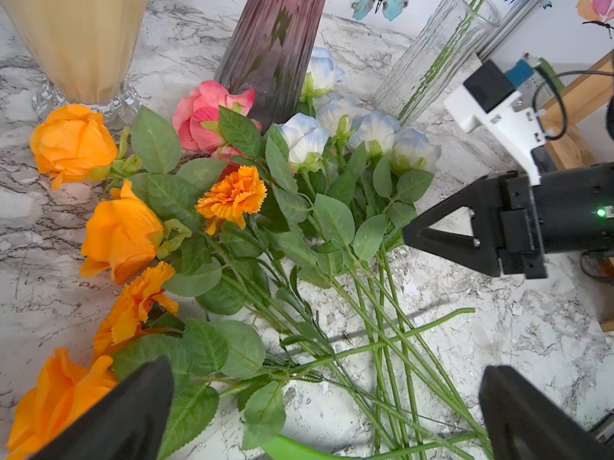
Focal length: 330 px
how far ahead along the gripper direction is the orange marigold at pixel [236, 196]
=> Roughly 187 millimeters.
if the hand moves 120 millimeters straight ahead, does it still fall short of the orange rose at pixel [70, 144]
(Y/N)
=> Y.
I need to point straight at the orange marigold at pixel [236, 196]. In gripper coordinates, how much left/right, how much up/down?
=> 75 millimeters left, 43 millimeters down.
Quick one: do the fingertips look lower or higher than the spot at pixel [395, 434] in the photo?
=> Higher.
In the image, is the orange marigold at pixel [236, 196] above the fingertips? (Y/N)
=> Y.
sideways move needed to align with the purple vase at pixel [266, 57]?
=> 59 millimeters left.
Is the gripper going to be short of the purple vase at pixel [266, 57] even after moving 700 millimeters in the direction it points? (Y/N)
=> N.
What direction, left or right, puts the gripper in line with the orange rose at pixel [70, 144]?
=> Left.
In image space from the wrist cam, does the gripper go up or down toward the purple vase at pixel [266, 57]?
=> Up.
